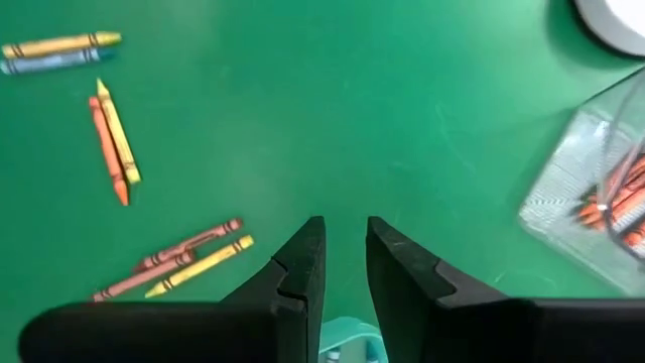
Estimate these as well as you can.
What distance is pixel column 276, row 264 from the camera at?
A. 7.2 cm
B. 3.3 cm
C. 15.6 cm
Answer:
A
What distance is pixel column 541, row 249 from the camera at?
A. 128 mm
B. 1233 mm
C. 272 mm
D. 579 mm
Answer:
C
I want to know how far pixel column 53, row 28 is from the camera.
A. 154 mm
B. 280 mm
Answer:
B
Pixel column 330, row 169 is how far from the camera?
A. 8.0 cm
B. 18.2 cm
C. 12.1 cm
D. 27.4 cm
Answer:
D
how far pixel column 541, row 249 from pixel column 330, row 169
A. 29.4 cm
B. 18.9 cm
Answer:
B
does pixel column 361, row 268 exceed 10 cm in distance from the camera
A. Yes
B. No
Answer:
A
